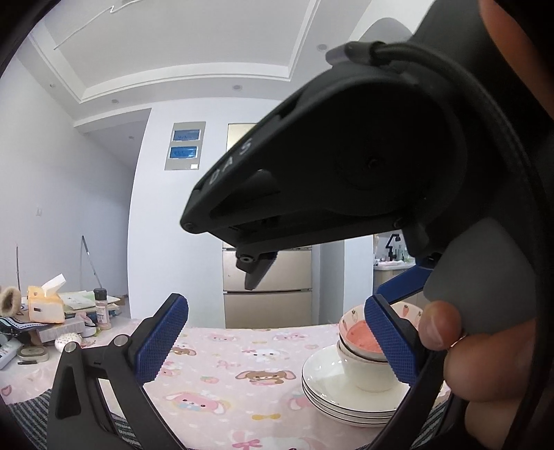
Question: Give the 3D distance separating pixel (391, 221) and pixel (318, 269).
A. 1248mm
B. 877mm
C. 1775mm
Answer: C

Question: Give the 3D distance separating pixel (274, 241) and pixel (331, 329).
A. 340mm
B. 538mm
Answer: B

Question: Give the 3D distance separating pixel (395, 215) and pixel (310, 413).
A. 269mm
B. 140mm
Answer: A

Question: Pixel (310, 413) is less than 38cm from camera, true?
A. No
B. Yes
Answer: B

